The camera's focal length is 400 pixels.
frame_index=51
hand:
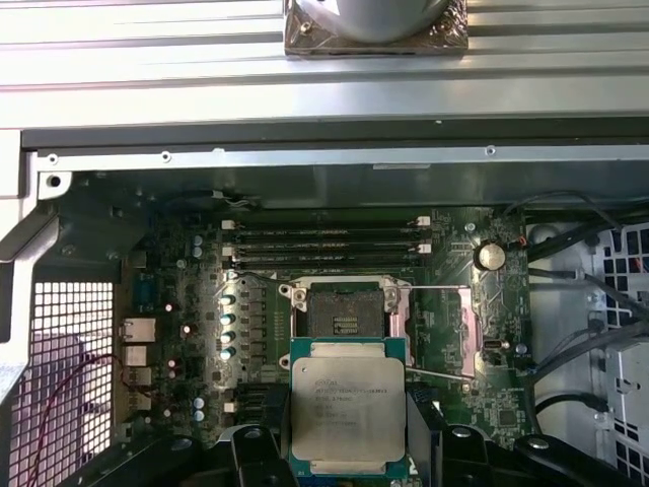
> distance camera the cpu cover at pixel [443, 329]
31.0 centimetres
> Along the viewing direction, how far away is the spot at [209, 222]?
32.0 centimetres
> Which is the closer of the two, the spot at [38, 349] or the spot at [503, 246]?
The spot at [38, 349]
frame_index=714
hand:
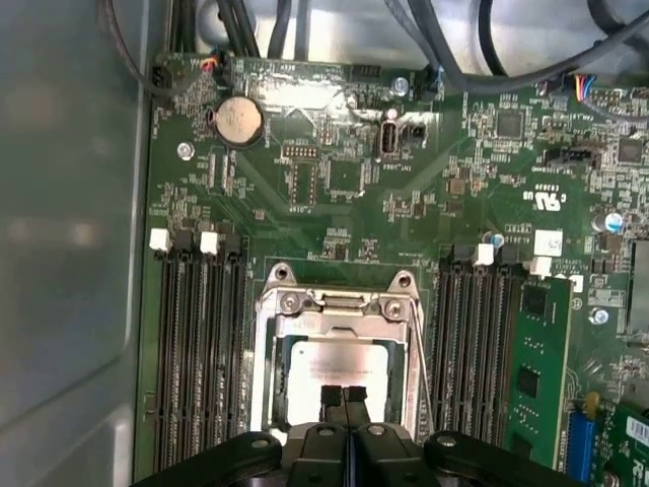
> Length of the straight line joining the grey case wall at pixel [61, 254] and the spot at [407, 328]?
13.6 centimetres
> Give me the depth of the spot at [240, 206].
18.1 centimetres
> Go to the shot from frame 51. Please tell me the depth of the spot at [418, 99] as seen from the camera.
34.1 centimetres
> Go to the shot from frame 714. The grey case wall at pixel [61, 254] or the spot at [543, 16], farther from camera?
The spot at [543, 16]
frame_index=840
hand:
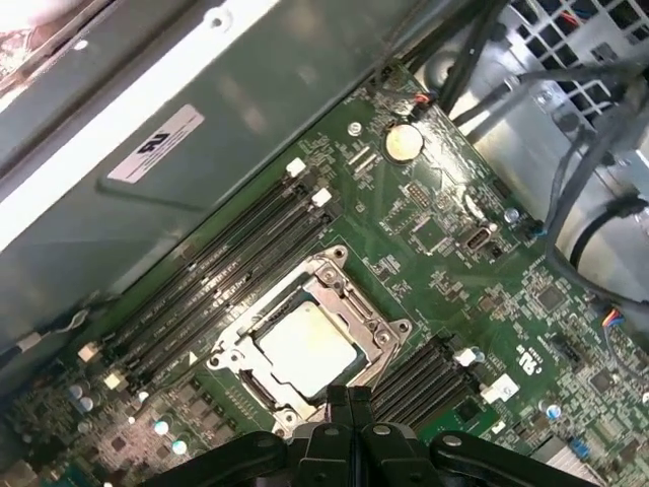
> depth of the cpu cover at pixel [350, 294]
22.1 centimetres
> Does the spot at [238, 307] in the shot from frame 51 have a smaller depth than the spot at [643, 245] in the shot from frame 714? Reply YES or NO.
NO
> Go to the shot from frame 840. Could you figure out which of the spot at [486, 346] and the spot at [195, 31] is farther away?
The spot at [486, 346]
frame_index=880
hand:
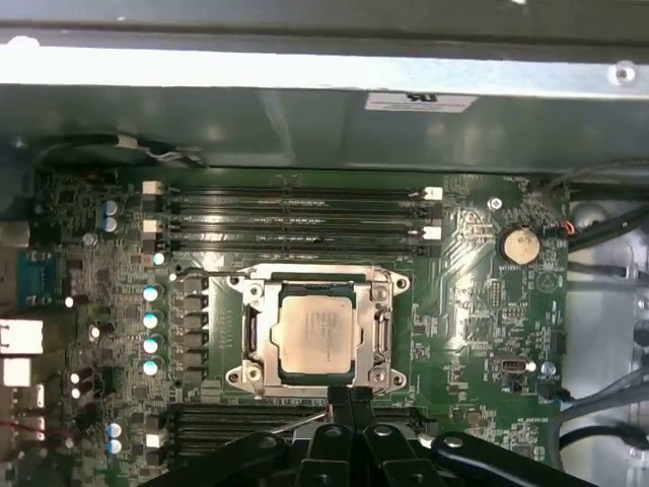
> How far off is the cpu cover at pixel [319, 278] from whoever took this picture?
22.4 centimetres
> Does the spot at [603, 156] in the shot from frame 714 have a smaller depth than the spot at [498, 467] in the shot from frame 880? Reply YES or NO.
NO
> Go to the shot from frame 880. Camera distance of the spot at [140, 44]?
7.6 centimetres
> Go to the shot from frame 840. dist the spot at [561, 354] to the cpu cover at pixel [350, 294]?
12.9 centimetres
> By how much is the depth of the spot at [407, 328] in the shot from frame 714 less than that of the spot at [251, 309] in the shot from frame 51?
12.9 centimetres
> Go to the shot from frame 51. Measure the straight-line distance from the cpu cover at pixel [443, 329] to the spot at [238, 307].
15.9 centimetres
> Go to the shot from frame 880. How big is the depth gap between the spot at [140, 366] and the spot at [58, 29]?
15.2 centimetres
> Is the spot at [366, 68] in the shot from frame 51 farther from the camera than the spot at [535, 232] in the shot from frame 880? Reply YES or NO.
YES
